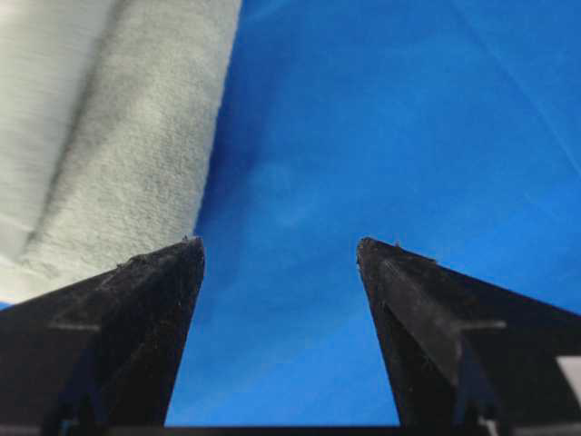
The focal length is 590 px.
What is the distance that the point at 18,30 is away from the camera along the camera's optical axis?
0.31 m

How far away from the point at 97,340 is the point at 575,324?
0.07m

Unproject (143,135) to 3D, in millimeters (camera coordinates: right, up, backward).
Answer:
(-71, 45, -292)

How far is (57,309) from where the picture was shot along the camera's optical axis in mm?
97

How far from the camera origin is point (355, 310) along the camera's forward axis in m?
0.32

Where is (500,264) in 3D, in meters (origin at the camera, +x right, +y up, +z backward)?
(0.117, -0.021, -0.322)

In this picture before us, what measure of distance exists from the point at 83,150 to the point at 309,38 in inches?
5.59

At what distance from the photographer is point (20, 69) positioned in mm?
305

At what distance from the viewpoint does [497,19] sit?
340mm

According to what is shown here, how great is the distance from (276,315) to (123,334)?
22.3 cm

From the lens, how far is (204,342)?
0.32 meters

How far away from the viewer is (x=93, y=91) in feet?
0.98

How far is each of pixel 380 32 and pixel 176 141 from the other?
5.36 inches

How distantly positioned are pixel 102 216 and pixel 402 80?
7.12 inches

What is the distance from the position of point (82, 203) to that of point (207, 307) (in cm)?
8.6

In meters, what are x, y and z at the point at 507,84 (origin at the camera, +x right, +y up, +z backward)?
(0.125, 0.081, -0.334)

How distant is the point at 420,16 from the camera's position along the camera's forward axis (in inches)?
13.39

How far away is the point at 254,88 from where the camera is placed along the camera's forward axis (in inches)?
13.25
